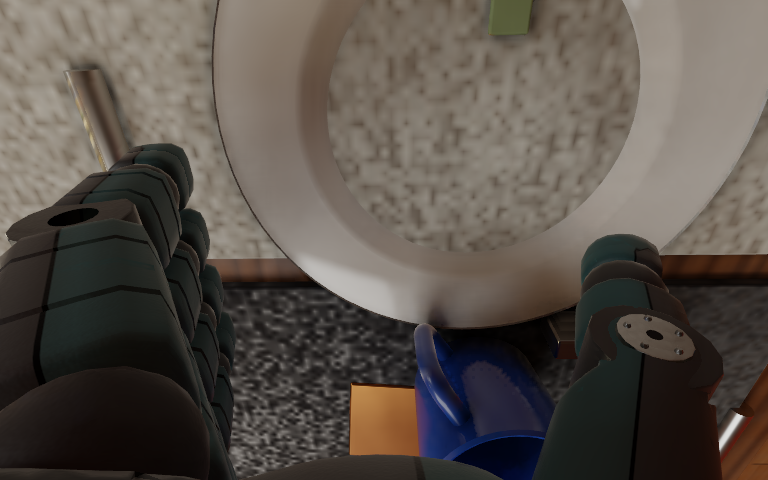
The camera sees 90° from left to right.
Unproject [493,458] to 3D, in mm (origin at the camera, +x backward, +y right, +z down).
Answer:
(-266, 75, 151)

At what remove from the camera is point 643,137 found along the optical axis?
194mm

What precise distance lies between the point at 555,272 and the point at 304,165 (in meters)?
0.16

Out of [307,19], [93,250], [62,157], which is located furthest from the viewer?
[62,157]

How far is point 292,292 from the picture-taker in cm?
24.9

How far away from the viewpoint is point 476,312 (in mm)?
246

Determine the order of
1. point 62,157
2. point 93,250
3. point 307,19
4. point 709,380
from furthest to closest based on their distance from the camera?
point 62,157, point 307,19, point 709,380, point 93,250

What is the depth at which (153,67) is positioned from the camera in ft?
0.61

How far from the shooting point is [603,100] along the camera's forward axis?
7.43 inches

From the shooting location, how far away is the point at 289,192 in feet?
0.69

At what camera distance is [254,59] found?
0.18 m

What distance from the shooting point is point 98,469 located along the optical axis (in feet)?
0.13

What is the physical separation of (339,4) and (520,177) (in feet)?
0.40

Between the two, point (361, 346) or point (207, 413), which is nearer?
point (207, 413)

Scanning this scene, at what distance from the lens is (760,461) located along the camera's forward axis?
1581 millimetres

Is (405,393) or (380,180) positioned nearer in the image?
(380,180)

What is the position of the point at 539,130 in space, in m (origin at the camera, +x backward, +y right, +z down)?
(-0.197, 0.079, -0.056)

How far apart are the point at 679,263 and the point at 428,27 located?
0.21m

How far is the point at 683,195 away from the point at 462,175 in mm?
117

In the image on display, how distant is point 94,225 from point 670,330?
0.475 feet

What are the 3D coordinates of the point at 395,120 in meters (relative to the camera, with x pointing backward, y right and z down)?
(-0.196, 0.006, -0.061)

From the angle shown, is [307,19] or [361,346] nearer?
[307,19]

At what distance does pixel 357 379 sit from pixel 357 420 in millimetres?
45
